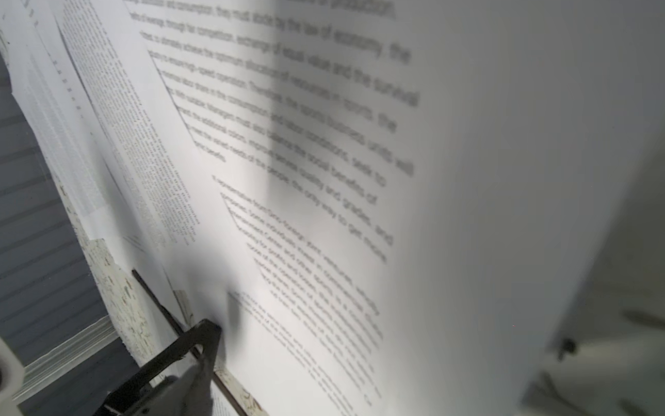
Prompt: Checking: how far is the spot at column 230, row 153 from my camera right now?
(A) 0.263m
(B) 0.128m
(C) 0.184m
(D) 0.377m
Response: B

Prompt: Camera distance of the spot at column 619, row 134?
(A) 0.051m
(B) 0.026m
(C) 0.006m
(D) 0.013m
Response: A

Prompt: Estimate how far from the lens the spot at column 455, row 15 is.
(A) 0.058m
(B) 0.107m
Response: A

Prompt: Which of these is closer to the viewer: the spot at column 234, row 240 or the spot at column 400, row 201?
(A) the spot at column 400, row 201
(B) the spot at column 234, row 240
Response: A

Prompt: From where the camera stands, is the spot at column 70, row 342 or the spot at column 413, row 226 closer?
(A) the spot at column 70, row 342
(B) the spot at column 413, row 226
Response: B

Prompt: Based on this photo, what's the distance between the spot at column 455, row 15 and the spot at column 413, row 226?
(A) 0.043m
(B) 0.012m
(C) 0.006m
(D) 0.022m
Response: A

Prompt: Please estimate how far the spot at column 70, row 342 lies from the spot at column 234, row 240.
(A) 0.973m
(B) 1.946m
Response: A

